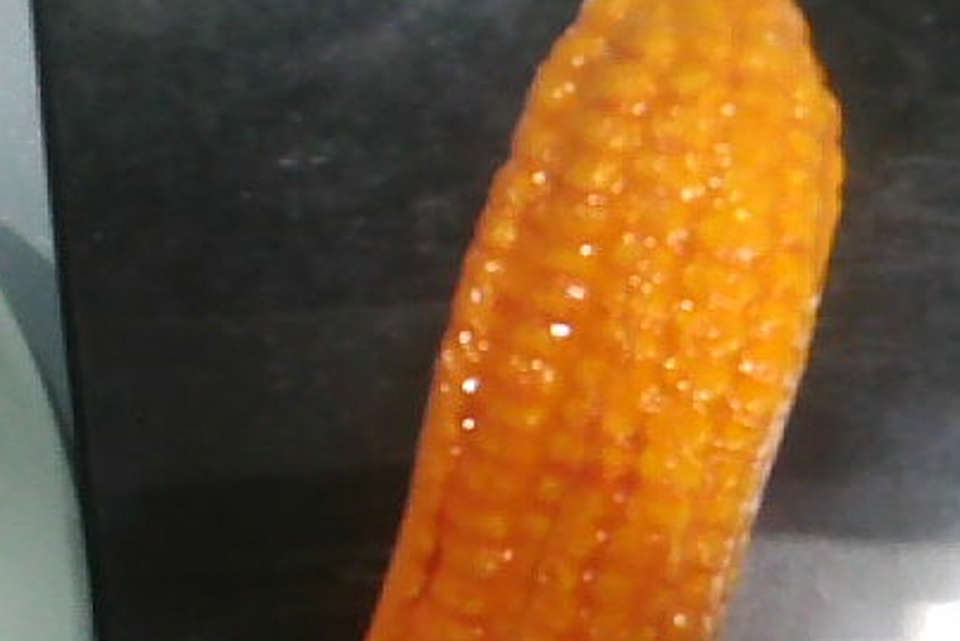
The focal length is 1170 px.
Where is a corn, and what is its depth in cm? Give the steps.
Pixel: (627, 341)
Endpoints: (416, 471), (739, 561)
Apparent size = sqrt((739 - 416)^2 + (561 - 471)^2) = 335 px
Real size ≈ 3.7 cm
Depth = focal length * real size / apparent size = 1170 * 3.7 / 335 = 12.9 cm
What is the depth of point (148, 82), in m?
0.159
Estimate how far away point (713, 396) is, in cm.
12.3
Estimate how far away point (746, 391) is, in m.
0.124
